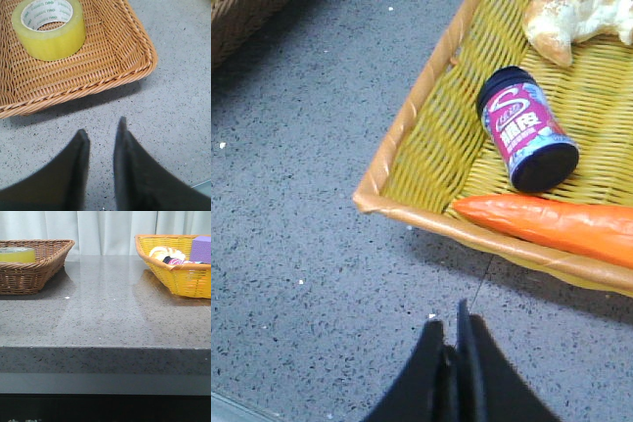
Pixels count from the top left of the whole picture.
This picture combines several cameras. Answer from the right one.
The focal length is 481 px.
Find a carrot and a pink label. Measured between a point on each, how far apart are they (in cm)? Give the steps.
Carrot: pixel (576, 230), depth ≈ 28.4 cm
Pink label: pixel (527, 128), depth ≈ 30.9 cm
Gap in the image plane ≈ 6.9 cm
Depth gap = 30.9 - 28.4 = 2.5 cm
Distance = sqrt(gap in the image plane^2 + depth gap^2) = sqrt(6.9^2 + 2.5^2) = 7.3 cm
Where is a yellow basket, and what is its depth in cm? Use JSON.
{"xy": [421, 109], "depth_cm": 31.4}
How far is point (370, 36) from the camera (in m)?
0.458
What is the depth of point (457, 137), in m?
0.342
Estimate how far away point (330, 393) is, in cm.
27.3
